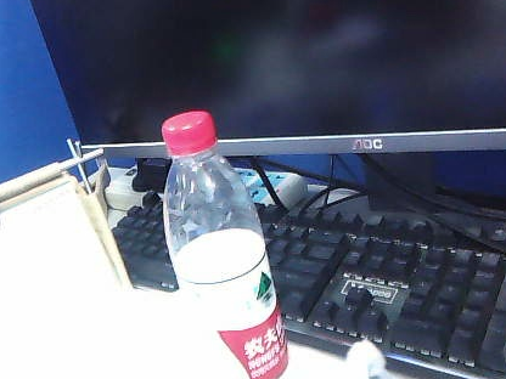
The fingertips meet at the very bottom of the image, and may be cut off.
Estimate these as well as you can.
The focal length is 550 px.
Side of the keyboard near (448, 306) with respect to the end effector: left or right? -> right
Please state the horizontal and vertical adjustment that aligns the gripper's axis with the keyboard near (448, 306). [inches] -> right 7.0 in, down 8.4 in
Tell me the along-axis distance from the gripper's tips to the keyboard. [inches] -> ~8.5 in
